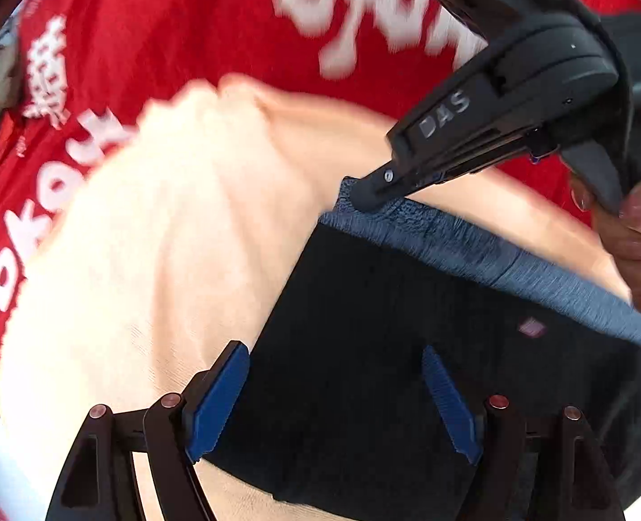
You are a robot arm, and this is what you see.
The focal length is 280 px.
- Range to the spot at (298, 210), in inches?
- Approx. 6.2in.
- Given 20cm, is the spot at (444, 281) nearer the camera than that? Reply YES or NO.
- YES.
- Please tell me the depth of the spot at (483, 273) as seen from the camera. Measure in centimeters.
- Approx. 13.2cm.
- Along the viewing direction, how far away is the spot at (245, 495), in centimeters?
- Approx. 9.0cm.
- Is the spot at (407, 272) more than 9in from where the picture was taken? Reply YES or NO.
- NO.
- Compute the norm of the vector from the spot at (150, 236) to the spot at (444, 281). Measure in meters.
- Approx. 0.171m.
